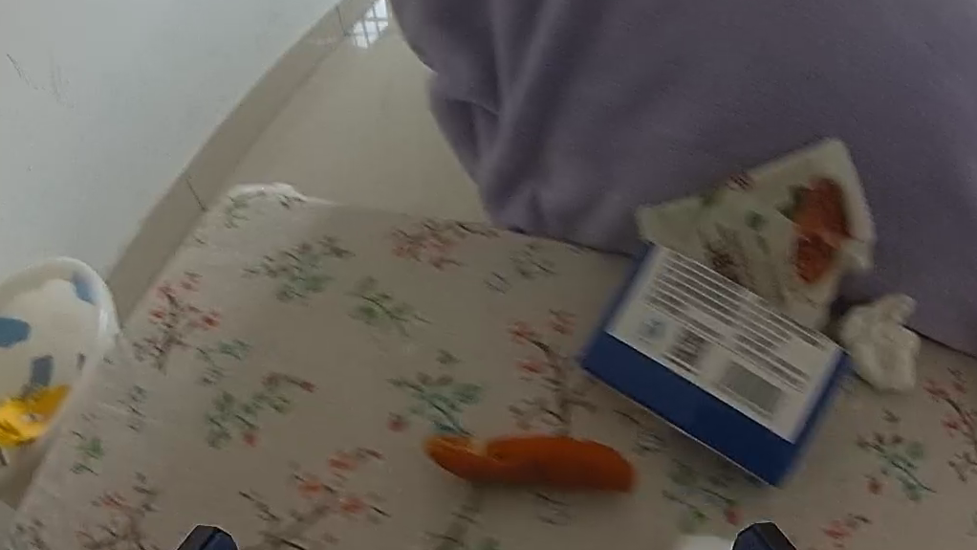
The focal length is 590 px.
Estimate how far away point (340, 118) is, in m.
0.947
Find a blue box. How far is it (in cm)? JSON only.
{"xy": [714, 369], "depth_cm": 20.3}
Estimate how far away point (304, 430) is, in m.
0.243
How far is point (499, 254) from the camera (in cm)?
28.6
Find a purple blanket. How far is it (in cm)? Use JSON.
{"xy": [724, 34], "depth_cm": 19.4}
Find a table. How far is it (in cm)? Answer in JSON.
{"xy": [313, 360], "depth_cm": 26.3}
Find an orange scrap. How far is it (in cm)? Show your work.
Location: (530, 460)
Edge pixels: (427, 453), (633, 467)
Size in the image = sqrt((633 - 427)^2 + (467 - 453)^2) = 206 px
True size ≈ 7.4 cm
Distance from the camera = focal length * true size / size in the image = 590 * 7.4 / 206 = 21.2 cm
